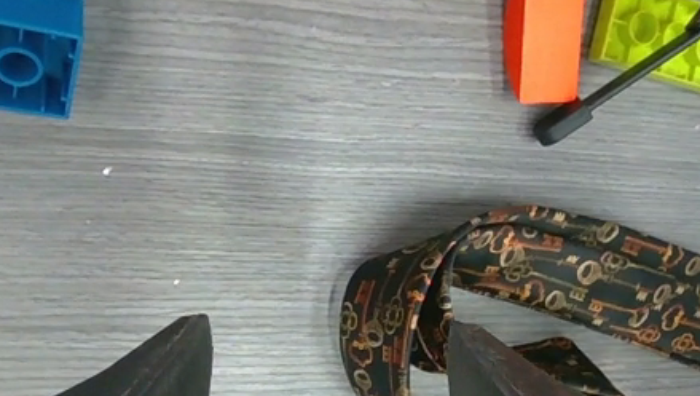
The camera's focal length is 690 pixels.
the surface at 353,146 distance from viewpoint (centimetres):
26
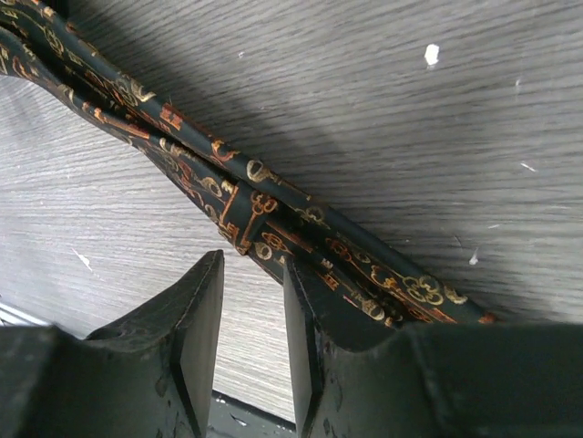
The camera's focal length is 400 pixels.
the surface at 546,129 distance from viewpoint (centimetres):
10
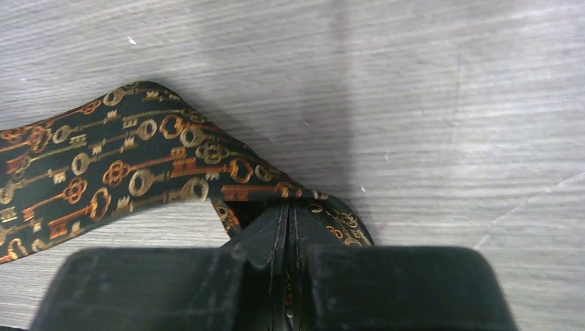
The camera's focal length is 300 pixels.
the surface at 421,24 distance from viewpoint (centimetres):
11
